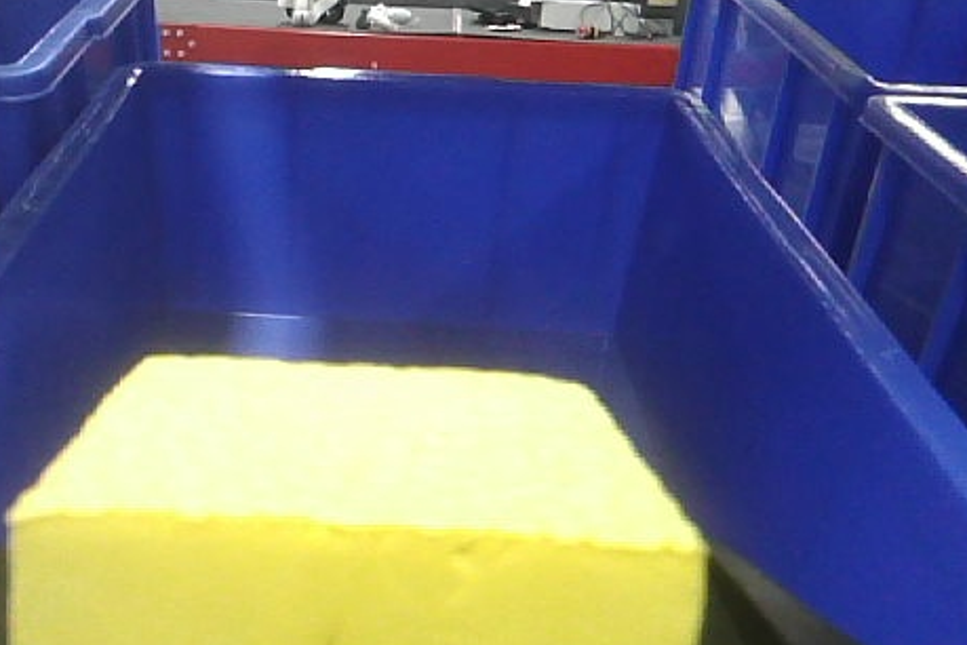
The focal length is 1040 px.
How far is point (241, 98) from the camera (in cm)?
64.2
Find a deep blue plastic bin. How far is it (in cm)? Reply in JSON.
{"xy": [367, 220], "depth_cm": 67.4}
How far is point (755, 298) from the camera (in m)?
0.472
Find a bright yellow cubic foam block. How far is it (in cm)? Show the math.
Pixel: (354, 627)
Edges: (7, 612), (702, 612)
Size in pixels = 702 - 7 = 695 px
True size ≈ 5.2 cm
Distance from the camera = focal length · true size / size in pixels = 1040 · 5.2 / 695 = 7.8 cm
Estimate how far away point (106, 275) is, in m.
0.556
